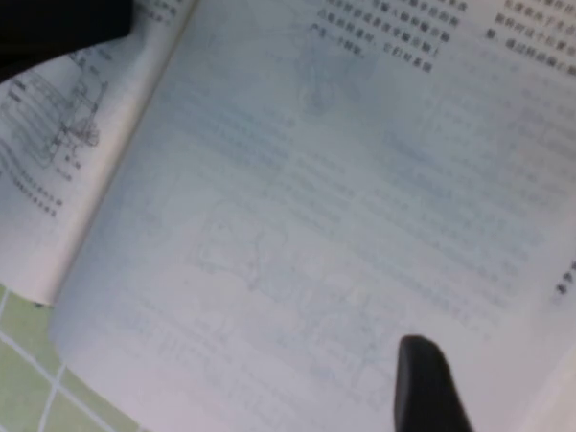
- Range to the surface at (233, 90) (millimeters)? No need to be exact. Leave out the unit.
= 212
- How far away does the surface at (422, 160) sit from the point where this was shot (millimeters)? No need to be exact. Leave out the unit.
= 187
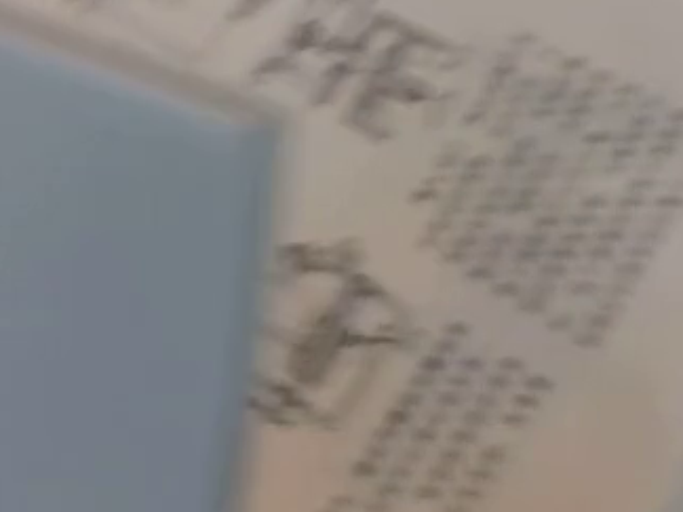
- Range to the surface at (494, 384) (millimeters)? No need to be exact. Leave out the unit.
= 215
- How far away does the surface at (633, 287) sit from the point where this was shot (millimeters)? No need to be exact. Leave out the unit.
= 212
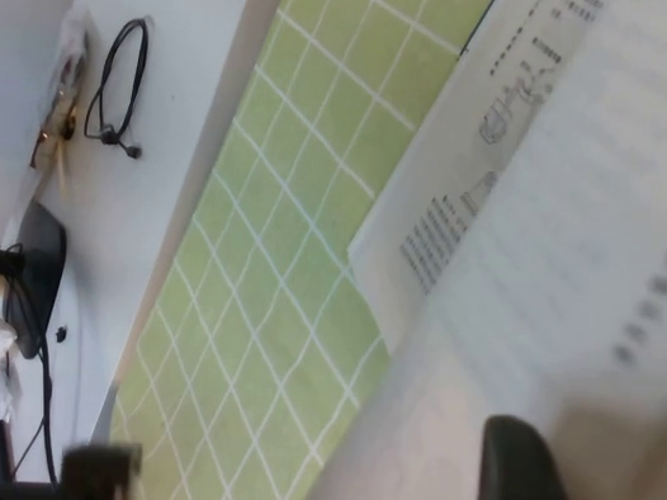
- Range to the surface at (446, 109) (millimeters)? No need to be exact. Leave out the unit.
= 357
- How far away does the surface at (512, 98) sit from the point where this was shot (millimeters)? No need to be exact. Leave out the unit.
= 311
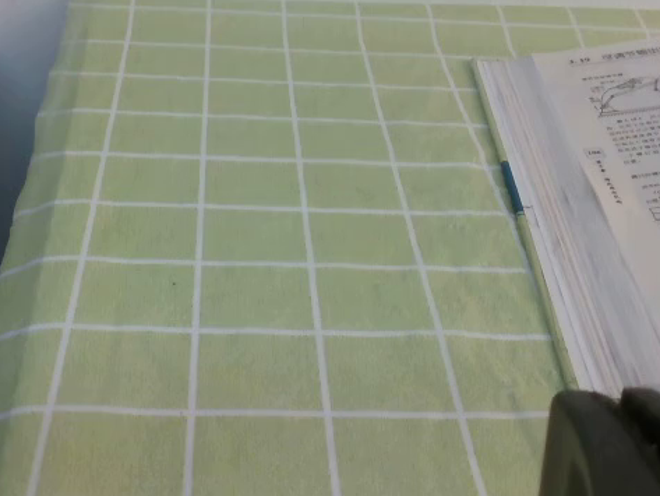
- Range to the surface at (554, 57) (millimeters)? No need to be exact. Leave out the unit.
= 529
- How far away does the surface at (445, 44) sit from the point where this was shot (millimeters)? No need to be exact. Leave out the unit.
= 555
